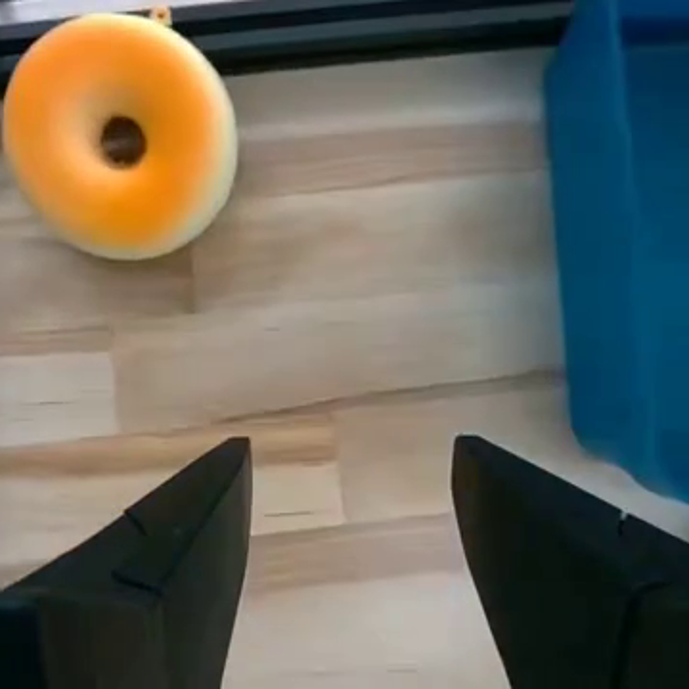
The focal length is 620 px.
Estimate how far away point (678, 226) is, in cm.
24.6
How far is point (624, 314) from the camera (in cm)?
18.8
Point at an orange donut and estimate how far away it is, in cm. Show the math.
Location: (117, 133)
Endpoints: (22, 184), (222, 84)
Size in the image = √((222 − 22)² + (184 − 84)²) = 224 px
True size ≈ 7.7 cm
Depth = focal length × true size / size in the image = 620 × 7.7 / 224 = 21.3 cm
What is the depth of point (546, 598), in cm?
7.5
